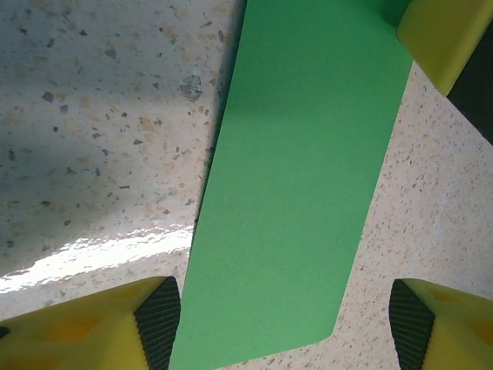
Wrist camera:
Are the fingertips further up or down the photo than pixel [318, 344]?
up
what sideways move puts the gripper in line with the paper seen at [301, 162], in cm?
right: 0.7 centimeters
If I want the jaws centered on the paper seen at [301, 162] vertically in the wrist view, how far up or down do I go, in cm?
up: 0.7 centimeters
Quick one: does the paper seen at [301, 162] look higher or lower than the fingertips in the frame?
higher
